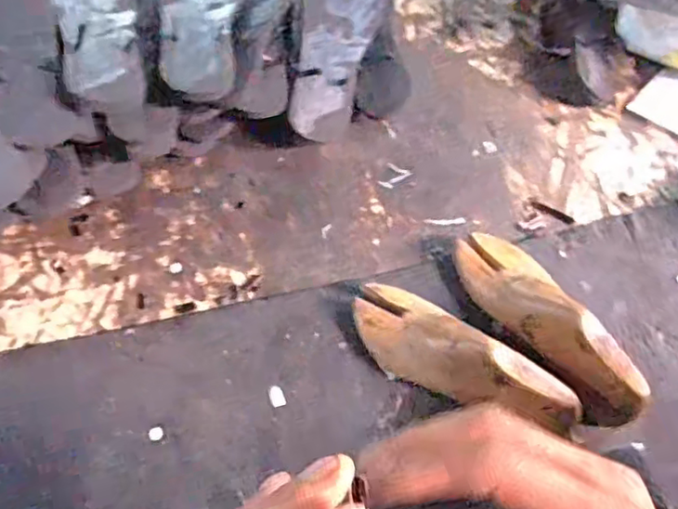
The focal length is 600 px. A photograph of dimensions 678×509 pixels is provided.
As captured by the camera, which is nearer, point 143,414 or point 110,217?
point 143,414

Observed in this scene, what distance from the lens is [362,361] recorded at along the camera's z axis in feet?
1.947

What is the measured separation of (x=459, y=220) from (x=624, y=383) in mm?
240

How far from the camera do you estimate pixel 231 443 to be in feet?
1.874

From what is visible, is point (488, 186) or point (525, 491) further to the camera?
point (488, 186)

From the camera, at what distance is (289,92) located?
68.0cm

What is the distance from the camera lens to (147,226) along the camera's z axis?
27.21 inches

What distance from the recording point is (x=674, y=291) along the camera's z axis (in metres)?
0.613

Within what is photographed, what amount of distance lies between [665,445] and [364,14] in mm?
556

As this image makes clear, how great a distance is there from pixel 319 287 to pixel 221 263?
114 mm

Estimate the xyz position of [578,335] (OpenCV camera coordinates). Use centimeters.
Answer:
(20.8, 7.1, 52.5)

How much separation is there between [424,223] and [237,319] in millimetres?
229

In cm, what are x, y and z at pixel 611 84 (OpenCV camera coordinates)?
(33.5, -20.9, 74.3)

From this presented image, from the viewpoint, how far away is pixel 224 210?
0.691 meters

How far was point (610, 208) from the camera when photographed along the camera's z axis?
668mm

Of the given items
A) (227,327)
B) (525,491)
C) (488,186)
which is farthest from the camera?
(488,186)

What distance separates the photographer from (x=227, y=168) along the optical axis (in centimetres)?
71.6

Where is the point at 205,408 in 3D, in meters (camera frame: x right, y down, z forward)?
(-0.131, 0.151, 0.590)

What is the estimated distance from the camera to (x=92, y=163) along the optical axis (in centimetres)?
67.2

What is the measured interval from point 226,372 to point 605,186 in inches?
18.33

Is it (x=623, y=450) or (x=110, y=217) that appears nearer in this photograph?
(x=623, y=450)

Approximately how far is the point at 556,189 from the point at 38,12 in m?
0.569

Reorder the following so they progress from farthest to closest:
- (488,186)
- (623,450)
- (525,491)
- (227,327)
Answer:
(488,186) > (227,327) > (623,450) > (525,491)
